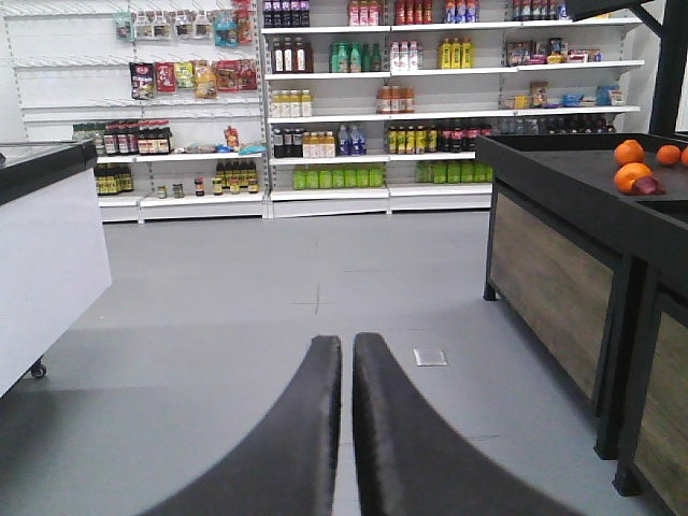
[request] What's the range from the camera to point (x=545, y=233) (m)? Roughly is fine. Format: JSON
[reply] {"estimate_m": 1.75}
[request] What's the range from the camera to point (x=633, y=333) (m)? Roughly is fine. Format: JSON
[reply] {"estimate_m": 1.31}
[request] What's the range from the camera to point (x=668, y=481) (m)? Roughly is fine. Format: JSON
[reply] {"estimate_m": 1.12}
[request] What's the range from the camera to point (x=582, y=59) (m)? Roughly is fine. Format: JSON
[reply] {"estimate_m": 3.82}
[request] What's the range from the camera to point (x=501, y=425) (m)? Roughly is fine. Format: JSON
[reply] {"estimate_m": 1.62}
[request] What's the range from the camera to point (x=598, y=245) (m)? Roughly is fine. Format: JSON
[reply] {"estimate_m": 1.38}
